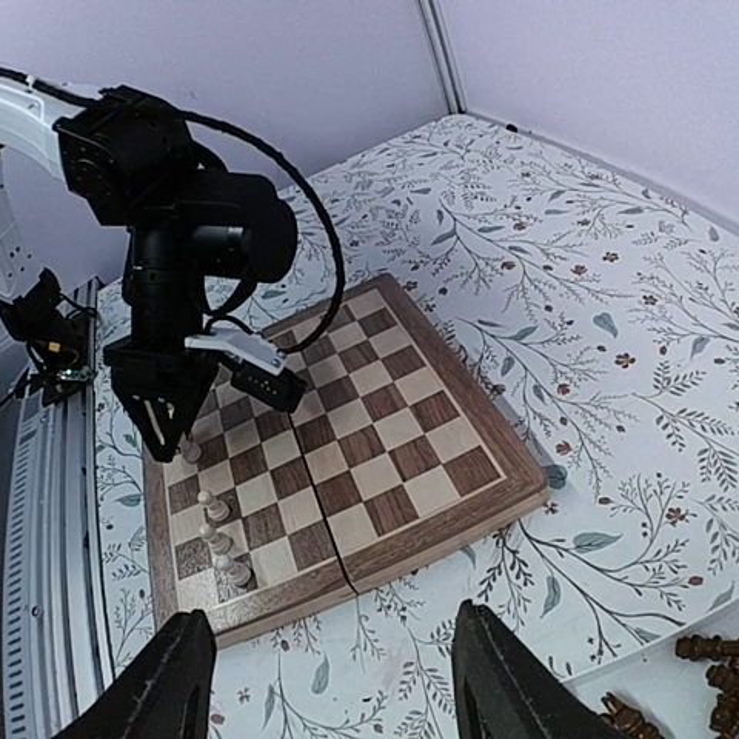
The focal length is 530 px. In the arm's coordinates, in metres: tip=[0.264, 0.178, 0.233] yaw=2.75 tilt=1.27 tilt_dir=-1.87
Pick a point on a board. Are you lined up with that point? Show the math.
Board: pixel (397, 465)
Spot straight below the gripper: (454, 733)
Offset right in the image ≈ -0.011 m
Offset up in the image ≈ 0.181 m
Image right, in the arm's axes = (cos(yaw), sin(yaw)) = (cos(2.75), sin(2.75)) = (-0.924, 0.382)
Image up, in the arm's axes = (-sin(yaw), cos(yaw)) = (-0.382, -0.924)
Move = offset right × image right + offset up × image up = -0.011 × (-0.924, 0.382) + 0.181 × (-0.382, -0.924) = (-0.059, -0.171) m
Target = tip + move = (0.264, 0.178) + (-0.059, -0.171) = (0.205, 0.007) m
Length of the move = √((-0.059)² + (-0.171)²) = 0.181 m
Lined up (within 0.02 m)? 0.181 ≥ 0.02, so no
